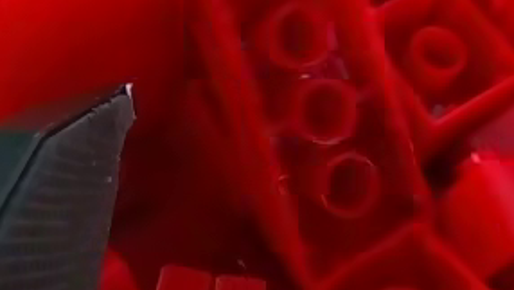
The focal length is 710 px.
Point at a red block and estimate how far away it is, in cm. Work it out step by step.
Position in the image: (290, 40)
Endpoints: (233, 138), (390, 90)
Size in the image = √((390 - 233)² + (138 - 90)²) = 164 px
Physical size ≈ 3.3 cm
Depth = focal length × physical size / size in the image = 710 × 3.3 / 164 = 14.3 cm
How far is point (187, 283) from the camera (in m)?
0.122
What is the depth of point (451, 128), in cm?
15.9
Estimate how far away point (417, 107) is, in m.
0.155
